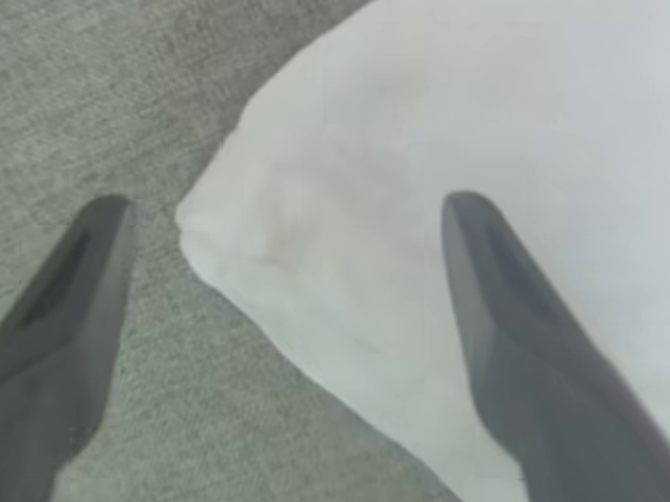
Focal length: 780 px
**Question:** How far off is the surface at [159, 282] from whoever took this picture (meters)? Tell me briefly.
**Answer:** The surface at [159, 282] sits 0.130 meters from the camera.

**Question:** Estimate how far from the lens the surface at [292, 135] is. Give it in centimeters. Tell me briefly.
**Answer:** The estimated depth of the surface at [292, 135] from the camera is 12.3 centimeters.

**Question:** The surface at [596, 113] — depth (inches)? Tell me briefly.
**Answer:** Seen from the camera, the surface at [596, 113] lies at a depth of 4.8 inches.

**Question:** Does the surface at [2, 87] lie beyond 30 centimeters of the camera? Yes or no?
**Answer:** no

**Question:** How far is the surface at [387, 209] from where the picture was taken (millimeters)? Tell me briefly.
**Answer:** The surface at [387, 209] lies at roughly 127 millimeters from the camera.

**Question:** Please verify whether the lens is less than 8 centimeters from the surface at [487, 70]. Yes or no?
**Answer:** no

